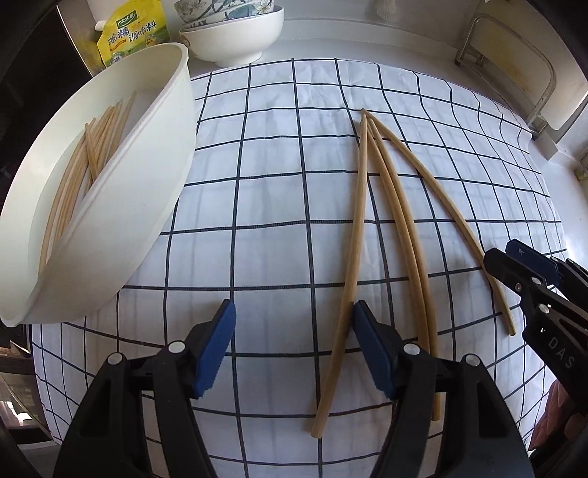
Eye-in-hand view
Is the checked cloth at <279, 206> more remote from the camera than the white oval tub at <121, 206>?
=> Yes.
